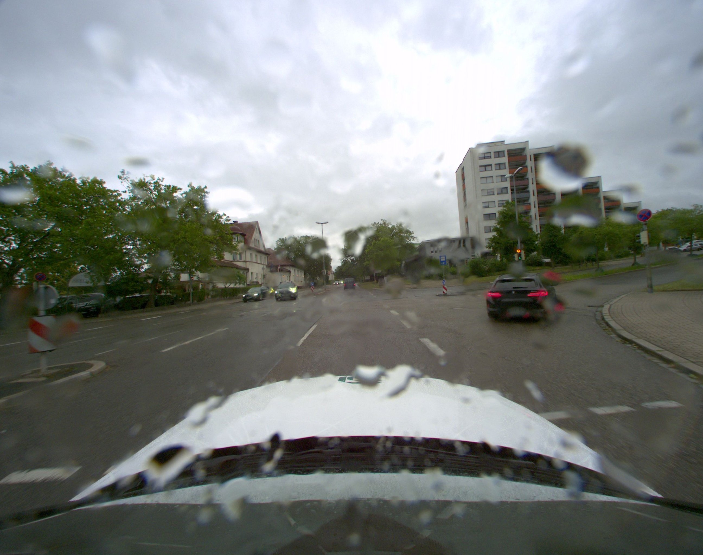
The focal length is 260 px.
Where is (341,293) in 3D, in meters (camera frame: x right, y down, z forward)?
(-1.84, 2.08, 32.31)

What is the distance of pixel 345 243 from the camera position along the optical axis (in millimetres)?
60643

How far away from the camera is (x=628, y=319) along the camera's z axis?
289 inches

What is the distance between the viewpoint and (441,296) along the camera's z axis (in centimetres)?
1991

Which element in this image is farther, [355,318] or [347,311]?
[347,311]

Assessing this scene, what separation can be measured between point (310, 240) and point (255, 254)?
2641 cm

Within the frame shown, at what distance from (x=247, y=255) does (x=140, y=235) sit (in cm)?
2690

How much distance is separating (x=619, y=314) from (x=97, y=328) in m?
13.4

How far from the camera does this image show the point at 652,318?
7.17 meters

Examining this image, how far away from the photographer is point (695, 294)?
34.6 feet

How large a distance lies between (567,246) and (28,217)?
59.3 m

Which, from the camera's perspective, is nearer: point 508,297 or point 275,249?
point 508,297

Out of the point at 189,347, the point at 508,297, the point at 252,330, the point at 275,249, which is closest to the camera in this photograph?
the point at 189,347

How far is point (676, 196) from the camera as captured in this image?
11.7m

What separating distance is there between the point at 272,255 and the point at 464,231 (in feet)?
153

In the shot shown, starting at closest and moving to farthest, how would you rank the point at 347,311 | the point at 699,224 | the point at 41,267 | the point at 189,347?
1. the point at 189,347
2. the point at 347,311
3. the point at 41,267
4. the point at 699,224

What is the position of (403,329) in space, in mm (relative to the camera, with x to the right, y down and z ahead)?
(1402, 1593, 7903)

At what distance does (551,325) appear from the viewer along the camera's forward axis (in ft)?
24.1

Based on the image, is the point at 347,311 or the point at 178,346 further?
the point at 347,311

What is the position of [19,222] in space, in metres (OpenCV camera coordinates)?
(-24.40, -3.80, 19.03)

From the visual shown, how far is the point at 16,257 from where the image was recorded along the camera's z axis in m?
20.0

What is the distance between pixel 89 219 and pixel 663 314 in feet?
107

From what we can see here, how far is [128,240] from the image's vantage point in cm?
2221
